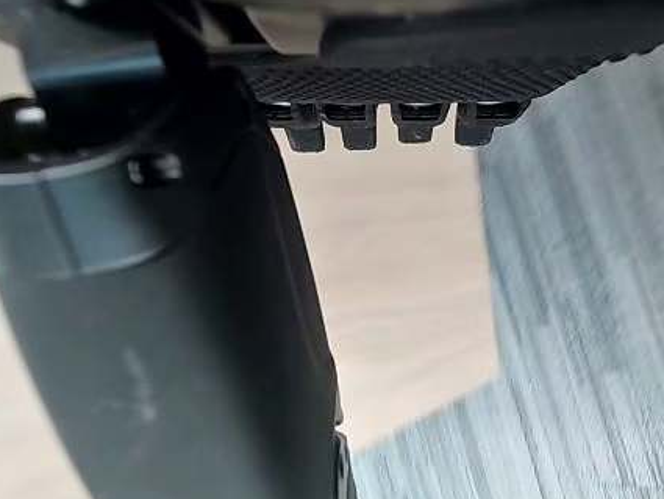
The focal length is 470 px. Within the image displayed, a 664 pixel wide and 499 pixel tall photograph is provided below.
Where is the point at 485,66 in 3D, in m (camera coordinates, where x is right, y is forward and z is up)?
(0.021, 0.063, 0.025)

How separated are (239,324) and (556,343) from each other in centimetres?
70.9

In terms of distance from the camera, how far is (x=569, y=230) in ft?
2.024

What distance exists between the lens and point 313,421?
63mm

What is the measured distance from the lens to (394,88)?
2.77 inches

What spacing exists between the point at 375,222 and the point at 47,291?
486mm

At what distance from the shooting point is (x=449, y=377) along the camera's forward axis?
0.591 metres

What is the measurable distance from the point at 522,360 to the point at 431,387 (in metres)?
0.227

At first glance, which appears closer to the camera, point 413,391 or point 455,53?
point 455,53

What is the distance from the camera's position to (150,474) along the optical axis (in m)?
0.057

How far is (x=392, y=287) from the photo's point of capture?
53.5 cm

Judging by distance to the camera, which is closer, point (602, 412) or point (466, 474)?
point (602, 412)

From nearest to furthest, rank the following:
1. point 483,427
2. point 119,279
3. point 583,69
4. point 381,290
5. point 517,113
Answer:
point 119,279 < point 583,69 < point 517,113 < point 381,290 < point 483,427

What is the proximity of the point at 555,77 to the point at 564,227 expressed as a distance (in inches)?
24.68

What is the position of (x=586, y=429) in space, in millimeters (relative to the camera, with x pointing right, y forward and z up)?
(368, 643, -261)

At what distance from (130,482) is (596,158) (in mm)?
649

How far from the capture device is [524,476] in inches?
29.54

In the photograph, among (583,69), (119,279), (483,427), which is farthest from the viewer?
(483,427)

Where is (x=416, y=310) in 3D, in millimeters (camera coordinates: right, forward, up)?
(101, 556, -72)

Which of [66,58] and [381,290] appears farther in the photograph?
[381,290]

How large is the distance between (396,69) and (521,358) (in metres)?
0.740

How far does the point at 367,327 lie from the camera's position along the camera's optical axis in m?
0.509

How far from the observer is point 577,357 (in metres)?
0.637
